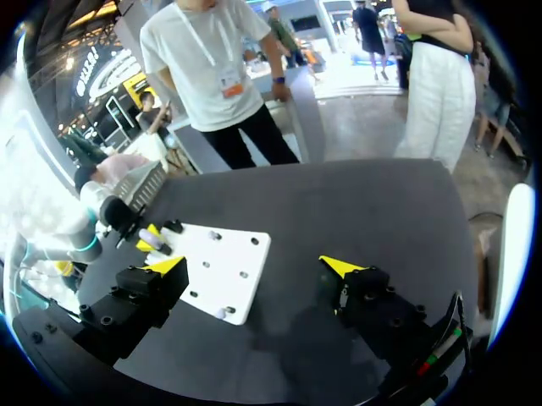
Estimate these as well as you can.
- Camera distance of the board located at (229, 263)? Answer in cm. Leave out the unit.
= 28.8
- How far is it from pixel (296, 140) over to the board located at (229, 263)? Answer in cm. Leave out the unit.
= 99.0
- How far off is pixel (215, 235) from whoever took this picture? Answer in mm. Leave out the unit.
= 323
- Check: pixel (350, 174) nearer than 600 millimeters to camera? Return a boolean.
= True
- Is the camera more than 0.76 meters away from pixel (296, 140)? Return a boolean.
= True
